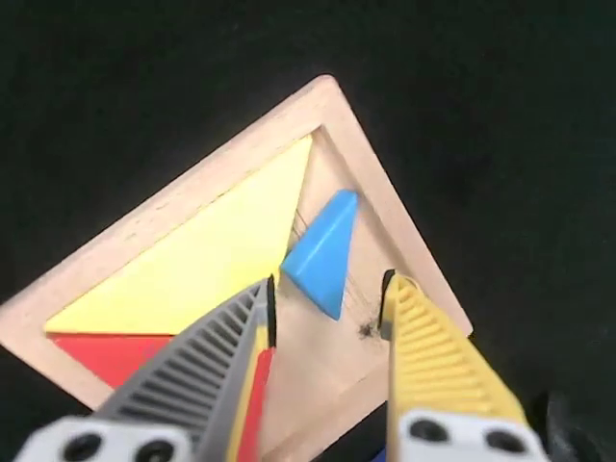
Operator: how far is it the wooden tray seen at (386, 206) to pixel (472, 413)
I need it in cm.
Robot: Approximately 8.9 cm.
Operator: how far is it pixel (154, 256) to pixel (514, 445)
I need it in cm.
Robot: Approximately 10.8 cm.
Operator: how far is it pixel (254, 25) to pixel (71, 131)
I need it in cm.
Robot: Approximately 6.0 cm.
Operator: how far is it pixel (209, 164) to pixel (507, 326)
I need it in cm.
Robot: Approximately 15.4 cm.
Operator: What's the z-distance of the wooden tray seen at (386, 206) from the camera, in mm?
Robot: Approximately 158 mm.
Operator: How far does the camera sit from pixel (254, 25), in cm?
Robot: Approximately 12.9 cm.
